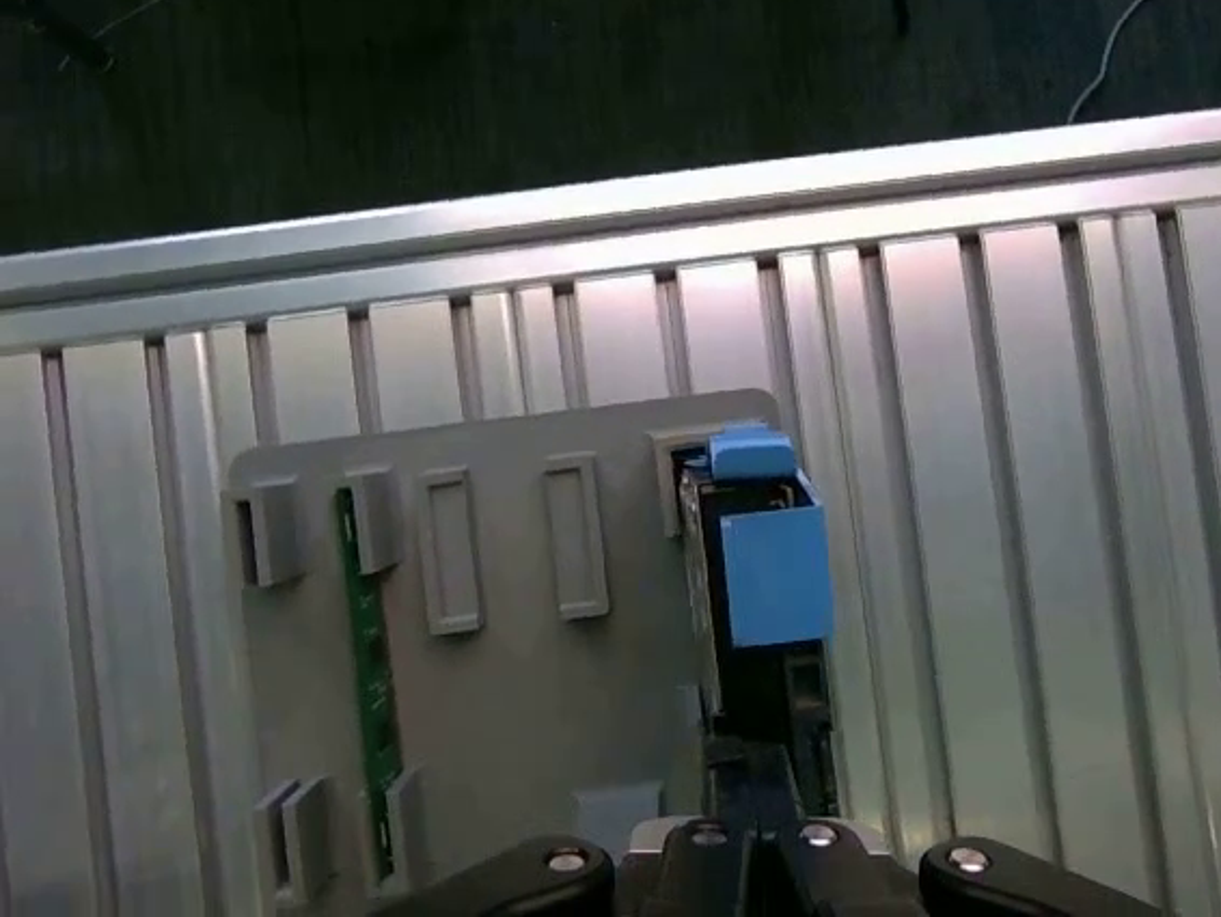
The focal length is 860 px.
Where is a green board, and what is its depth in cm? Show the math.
Pixel: (365, 639)
Endpoints: (354, 506), (394, 873)
Size in pixels = √((394 − 354)² + (873 − 506)²) = 369 px
Real size ≈ 12.7 cm
Distance = focal length × real size / size in pixels = 860 × 12.7 / 369 = 29.6 cm
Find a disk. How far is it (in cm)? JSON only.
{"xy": [758, 570], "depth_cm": 16.6}
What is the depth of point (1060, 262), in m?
0.332
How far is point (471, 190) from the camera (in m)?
1.133
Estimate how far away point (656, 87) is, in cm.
114.7
